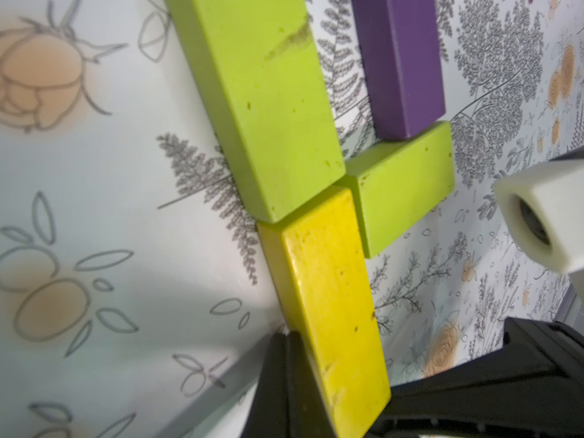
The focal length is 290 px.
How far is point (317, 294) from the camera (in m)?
0.085
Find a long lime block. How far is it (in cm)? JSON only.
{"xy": [253, 75], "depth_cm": 6.6}
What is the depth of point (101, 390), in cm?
6.7
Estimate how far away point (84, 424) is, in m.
0.066
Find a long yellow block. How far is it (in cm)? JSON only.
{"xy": [329, 306], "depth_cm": 8.9}
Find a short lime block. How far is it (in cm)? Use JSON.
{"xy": [403, 186], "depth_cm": 10.5}
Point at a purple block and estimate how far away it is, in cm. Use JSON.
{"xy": [394, 36], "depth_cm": 9.4}
